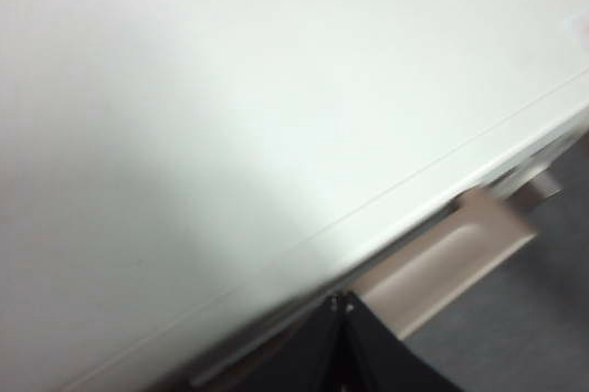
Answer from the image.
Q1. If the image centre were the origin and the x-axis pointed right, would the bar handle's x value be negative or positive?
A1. positive

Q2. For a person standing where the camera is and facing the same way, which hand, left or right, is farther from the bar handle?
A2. left

